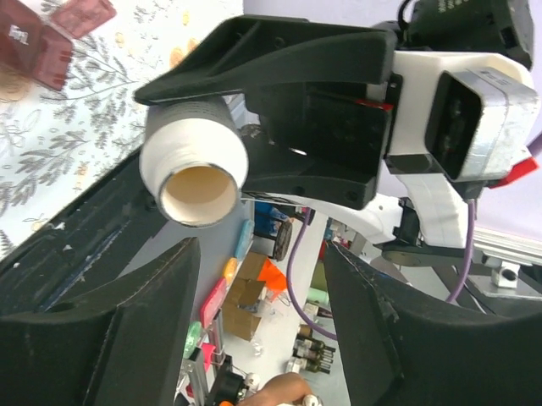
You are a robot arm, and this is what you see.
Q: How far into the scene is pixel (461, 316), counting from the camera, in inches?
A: 2.5 in
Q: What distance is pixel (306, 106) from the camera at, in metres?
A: 0.198 m
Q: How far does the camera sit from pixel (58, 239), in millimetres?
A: 306 mm
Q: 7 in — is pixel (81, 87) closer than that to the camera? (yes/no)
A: No
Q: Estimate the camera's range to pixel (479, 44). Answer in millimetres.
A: 192 mm
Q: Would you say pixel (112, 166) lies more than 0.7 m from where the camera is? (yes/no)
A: No
